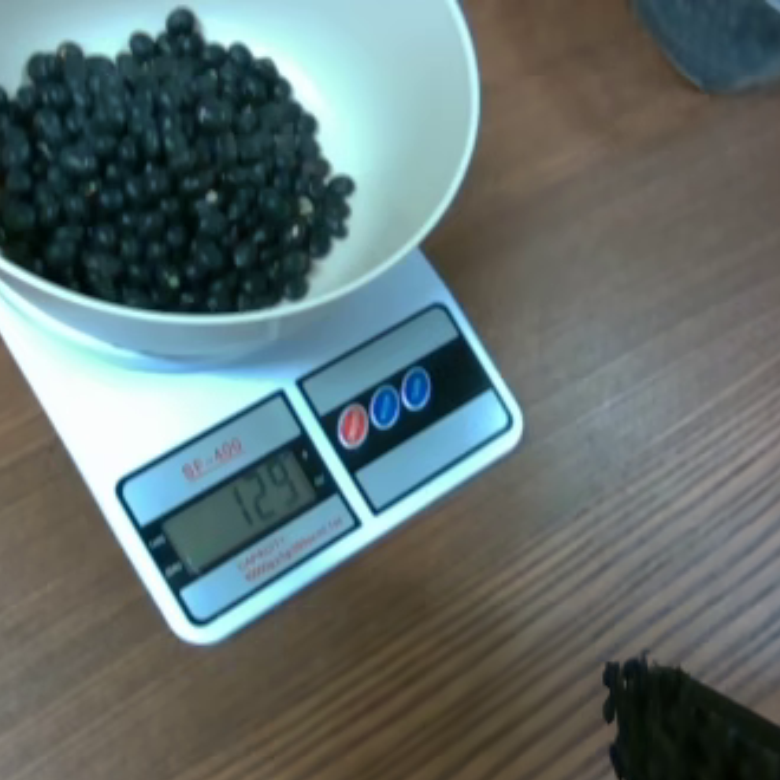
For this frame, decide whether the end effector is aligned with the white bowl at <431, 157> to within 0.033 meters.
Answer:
No
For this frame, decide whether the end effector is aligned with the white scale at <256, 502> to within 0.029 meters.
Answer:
No
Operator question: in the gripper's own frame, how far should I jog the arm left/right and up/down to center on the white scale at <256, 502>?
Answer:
Move the gripper 0.7 centimeters left and 6.7 centimeters down.
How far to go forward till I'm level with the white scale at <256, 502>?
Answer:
Approximately 15.5 centimeters.
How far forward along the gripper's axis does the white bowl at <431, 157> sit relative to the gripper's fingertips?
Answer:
About 17.3 centimeters, forward only.
